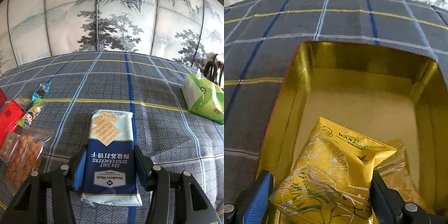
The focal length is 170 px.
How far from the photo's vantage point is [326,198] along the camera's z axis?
0.292ft

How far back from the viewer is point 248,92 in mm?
221

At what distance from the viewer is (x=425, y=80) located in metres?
0.216

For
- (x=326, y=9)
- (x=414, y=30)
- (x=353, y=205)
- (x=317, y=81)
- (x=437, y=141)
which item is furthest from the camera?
(x=326, y=9)

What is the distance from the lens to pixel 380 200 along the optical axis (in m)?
0.082

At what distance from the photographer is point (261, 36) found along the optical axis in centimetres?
29.3

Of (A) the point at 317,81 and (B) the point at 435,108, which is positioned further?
(A) the point at 317,81

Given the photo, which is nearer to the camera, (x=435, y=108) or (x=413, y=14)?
(x=435, y=108)

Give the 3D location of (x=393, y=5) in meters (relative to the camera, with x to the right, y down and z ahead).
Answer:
(0.152, -0.274, 0.368)

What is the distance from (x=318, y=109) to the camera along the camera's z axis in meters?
0.206

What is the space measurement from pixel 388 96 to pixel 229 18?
0.442 meters

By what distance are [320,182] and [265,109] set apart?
5.67 inches

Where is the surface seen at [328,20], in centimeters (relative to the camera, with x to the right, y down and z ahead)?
(-1.2, -18.3, 31.4)

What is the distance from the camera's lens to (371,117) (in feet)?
0.659

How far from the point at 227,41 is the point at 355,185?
36.8 centimetres

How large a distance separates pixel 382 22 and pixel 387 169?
0.288 m

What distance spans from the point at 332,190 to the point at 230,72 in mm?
255

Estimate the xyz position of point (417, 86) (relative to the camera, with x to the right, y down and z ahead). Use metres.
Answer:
(0.114, -0.038, 0.226)

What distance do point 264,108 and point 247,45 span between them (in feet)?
0.532

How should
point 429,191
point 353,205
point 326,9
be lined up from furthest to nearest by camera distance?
1. point 326,9
2. point 429,191
3. point 353,205

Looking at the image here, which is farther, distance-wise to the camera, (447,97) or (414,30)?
(414,30)

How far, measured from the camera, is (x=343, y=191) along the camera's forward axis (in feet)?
0.299

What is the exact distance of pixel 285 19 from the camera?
0.322 meters
